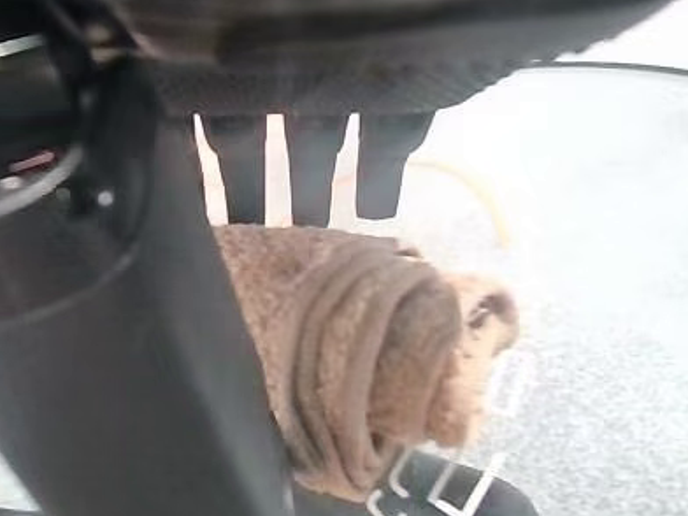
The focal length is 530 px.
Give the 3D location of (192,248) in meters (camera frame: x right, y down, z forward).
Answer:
(-0.021, -0.001, 0.071)

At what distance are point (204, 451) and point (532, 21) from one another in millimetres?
72

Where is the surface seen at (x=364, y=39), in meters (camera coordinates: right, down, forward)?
(0.002, -0.024, 0.060)

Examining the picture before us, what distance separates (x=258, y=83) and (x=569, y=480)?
1.748ft

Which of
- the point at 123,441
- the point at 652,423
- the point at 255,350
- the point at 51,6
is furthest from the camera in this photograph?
the point at 652,423

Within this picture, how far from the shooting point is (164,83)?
6.5 cm

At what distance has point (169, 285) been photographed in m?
0.07

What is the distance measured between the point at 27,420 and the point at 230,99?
5.1 cm

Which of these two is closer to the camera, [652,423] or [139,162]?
[139,162]

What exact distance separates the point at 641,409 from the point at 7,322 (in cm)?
57.3

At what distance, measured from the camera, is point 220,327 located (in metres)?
0.08

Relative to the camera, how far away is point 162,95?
2.61 inches

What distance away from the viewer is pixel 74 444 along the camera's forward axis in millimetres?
70

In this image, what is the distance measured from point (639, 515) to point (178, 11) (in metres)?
0.54

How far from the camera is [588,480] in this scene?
0.50m

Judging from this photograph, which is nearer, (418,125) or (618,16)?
(618,16)

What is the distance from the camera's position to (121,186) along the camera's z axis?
59 millimetres

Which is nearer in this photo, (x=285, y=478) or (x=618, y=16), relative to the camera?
(x=618, y=16)

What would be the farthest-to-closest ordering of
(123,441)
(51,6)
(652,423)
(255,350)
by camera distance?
(652,423), (255,350), (123,441), (51,6)

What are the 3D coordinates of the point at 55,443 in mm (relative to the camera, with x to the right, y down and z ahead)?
(-40, 26, 69)

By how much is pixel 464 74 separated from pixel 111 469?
0.240 ft

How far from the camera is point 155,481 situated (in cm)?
7.8

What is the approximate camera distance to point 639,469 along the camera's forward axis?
19.46 inches
